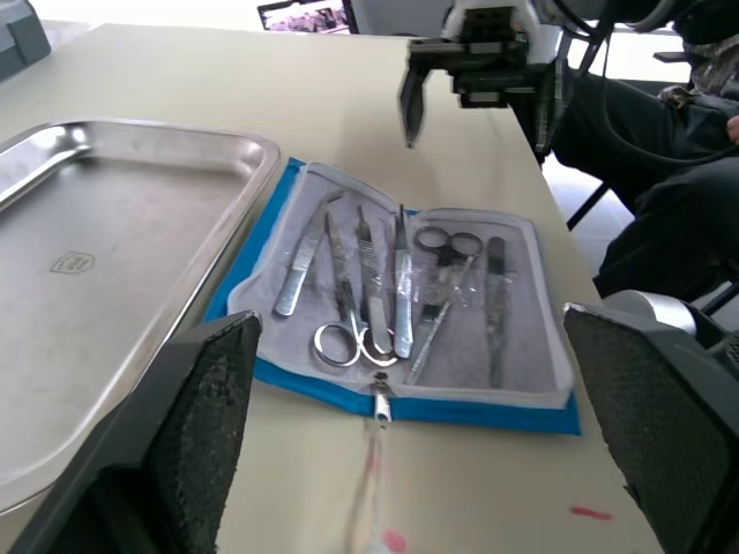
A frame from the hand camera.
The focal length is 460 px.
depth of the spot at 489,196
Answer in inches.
Close to 13.5 inches.

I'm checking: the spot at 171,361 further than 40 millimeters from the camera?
yep

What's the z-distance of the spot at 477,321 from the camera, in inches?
9.7 inches.

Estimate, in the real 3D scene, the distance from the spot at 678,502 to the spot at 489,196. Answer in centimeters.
Around 29.4 centimeters, point to point.

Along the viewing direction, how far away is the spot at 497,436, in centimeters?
That's 19.8 centimeters.

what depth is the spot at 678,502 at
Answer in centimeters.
Maybe 6.7 centimeters.

